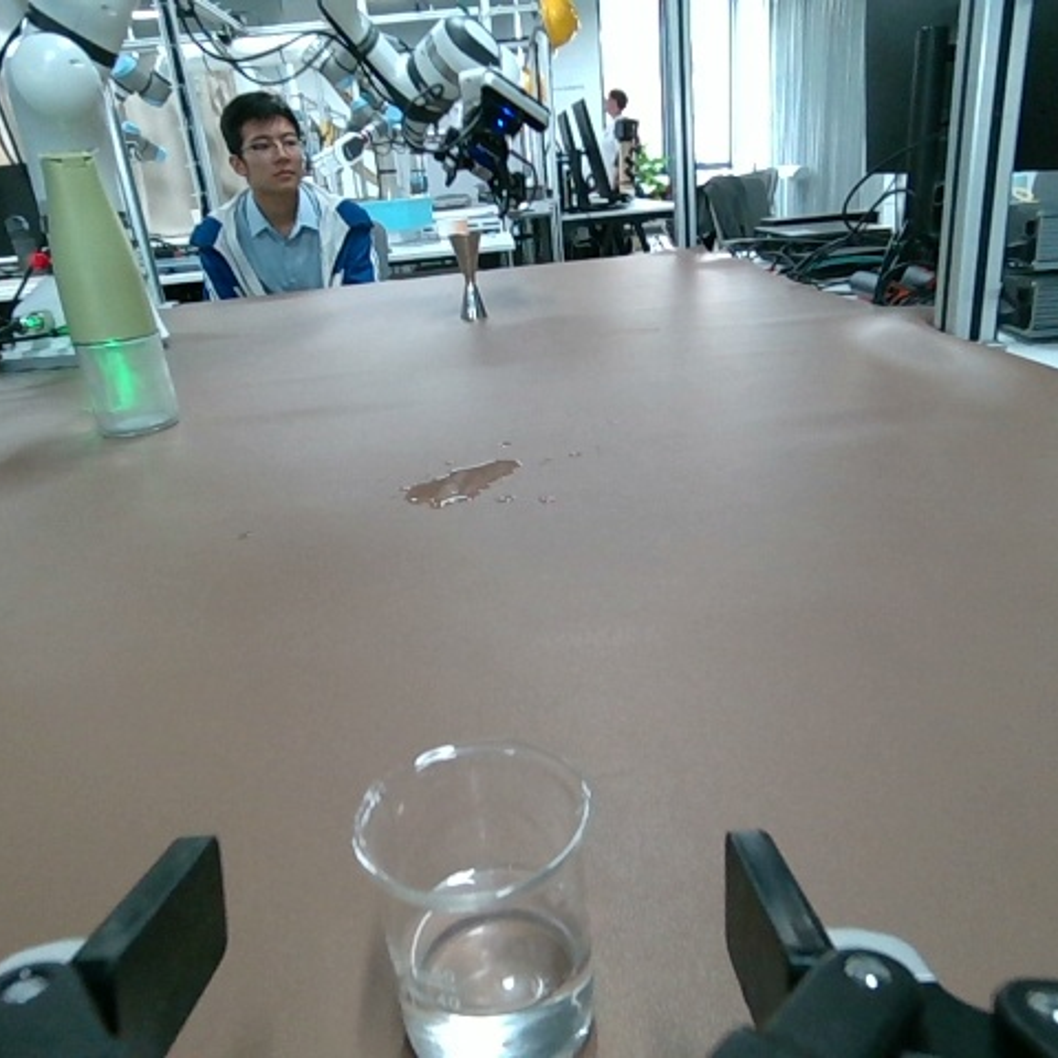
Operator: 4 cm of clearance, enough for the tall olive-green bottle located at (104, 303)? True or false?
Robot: False
